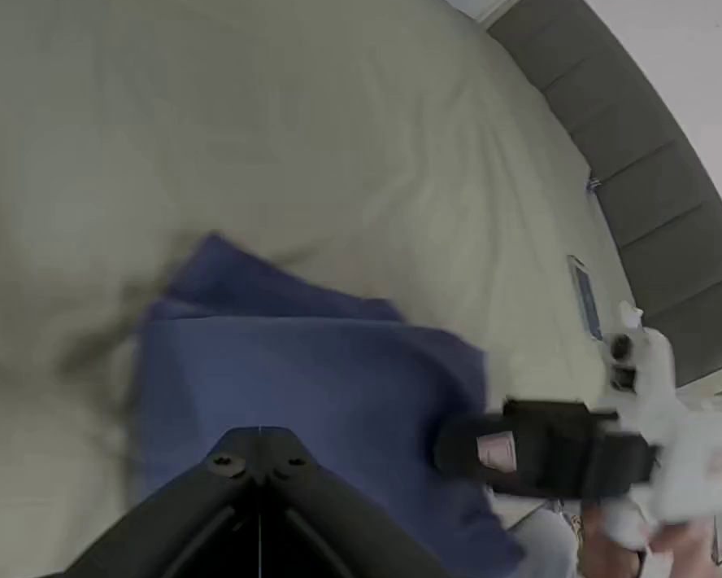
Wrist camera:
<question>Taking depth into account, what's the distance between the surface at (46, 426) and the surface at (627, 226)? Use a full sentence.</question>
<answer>Going straight from the surface at (46, 426) to the surface at (627, 226) covers 1117 millimetres.</answer>
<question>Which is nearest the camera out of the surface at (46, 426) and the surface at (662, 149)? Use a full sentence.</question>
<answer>Between the surface at (662, 149) and the surface at (46, 426), the nearer to the camera turns out to be the surface at (46, 426).</answer>
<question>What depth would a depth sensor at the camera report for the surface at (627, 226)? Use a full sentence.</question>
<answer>The estimated depth of the surface at (627, 226) from the camera is 966 millimetres.</answer>
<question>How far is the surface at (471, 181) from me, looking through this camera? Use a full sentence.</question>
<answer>The surface at (471, 181) is at a depth of 547 millimetres.</answer>
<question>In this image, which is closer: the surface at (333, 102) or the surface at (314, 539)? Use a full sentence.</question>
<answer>In the depth comparison of the surface at (333, 102) and the surface at (314, 539), the closer one is the surface at (314, 539).</answer>
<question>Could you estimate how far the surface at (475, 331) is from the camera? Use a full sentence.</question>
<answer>The surface at (475, 331) appears at a camera distance of 414 millimetres.</answer>
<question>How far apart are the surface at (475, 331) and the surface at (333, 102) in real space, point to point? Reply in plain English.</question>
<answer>Straight-line distance, the surface at (475, 331) to the surface at (333, 102): 239 millimetres.</answer>
